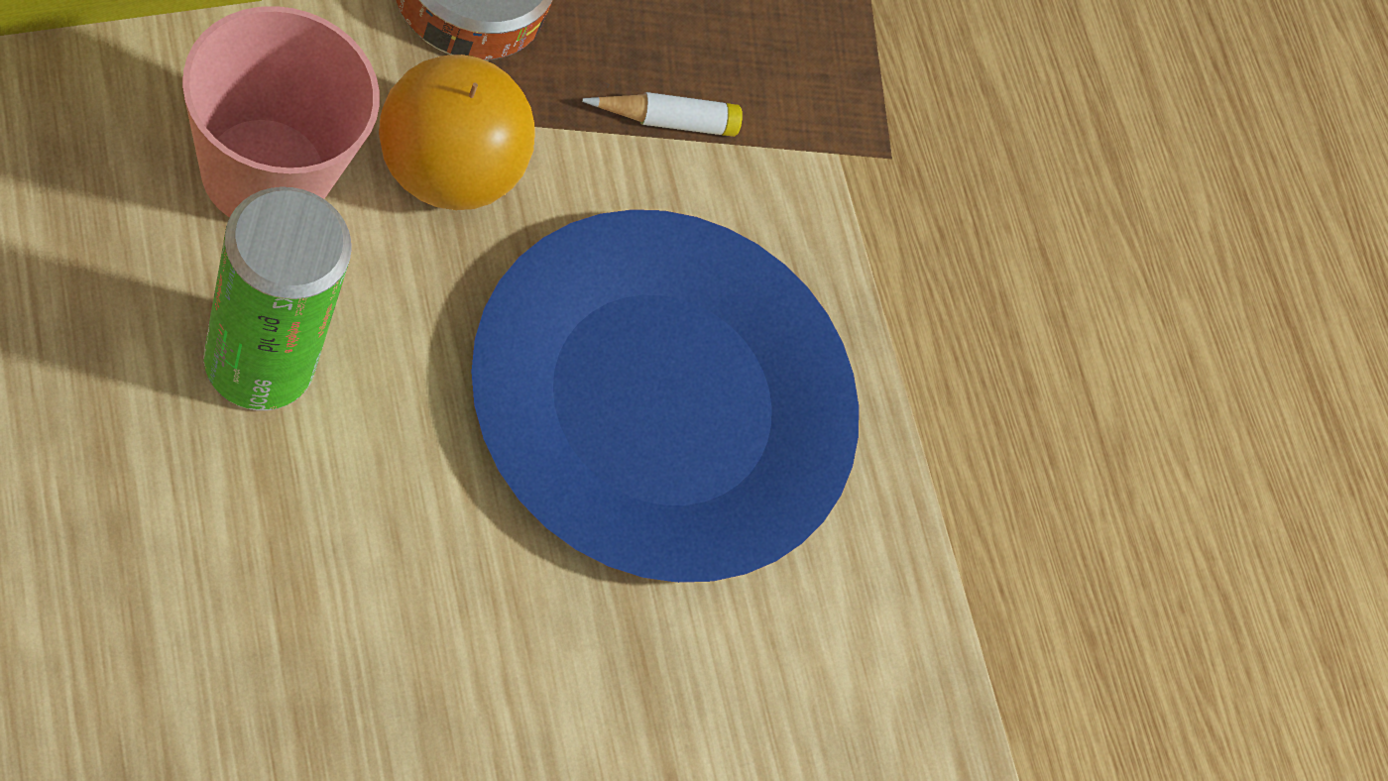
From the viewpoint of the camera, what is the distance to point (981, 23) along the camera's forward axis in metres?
2.37

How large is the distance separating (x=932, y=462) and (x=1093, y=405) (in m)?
0.23

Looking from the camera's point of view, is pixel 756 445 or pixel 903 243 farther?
pixel 903 243

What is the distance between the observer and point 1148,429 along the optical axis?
2202 millimetres

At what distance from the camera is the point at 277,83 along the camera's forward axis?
945 mm

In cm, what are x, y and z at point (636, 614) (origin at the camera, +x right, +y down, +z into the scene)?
(-2.8, 11.0, 92.7)

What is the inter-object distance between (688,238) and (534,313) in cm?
9.8

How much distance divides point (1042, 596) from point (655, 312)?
1183 millimetres

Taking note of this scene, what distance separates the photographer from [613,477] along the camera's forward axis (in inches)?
37.31

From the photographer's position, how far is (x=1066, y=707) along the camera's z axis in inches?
79.86

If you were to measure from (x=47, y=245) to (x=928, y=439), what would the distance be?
1.33 meters

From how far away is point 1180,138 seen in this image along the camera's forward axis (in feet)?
7.85

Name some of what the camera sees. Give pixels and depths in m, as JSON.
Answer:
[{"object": "can", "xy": [275, 296], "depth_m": 0.795}, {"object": "cup", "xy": [277, 103], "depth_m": 0.957}]

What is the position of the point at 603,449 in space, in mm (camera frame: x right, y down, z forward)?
(-46, 30, 952)

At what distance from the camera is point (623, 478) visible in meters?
0.95

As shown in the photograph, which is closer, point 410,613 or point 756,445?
point 410,613

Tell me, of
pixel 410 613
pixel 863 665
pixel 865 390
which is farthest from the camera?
pixel 865 390

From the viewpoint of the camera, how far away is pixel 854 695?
945mm
